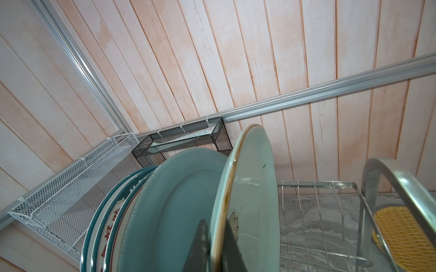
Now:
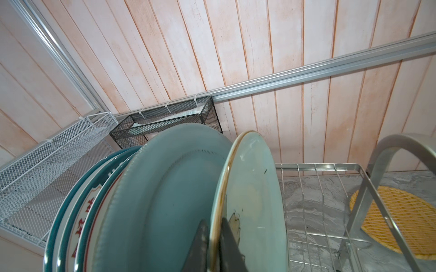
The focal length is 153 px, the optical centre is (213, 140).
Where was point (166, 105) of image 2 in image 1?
[181, 126]
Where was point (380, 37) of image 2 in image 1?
[383, 59]
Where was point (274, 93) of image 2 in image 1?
[282, 113]
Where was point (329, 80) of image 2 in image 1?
[336, 99]
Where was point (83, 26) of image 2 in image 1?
[115, 63]
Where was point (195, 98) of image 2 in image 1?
[207, 119]
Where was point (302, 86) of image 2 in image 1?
[309, 106]
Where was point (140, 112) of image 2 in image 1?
[158, 132]
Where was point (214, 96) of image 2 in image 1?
[224, 116]
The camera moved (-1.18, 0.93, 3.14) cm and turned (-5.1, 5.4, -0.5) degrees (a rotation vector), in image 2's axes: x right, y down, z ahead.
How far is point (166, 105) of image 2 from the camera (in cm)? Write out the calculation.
Same point in image 1: (181, 126)
Lens distortion: small
With the camera's turn undone = (181, 126) rotated by (5.1, -5.4, 0.5) degrees = (165, 111)
Parallax in y = 111 - 105 = 6 px, too small to triangulate
Depth by eye ≈ 51.2 cm
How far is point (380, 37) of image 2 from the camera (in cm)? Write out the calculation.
Same point in image 1: (383, 59)
Lens distortion: small, but non-square pixels can throw off triangulation
Depth by eye ≈ 34.9 cm
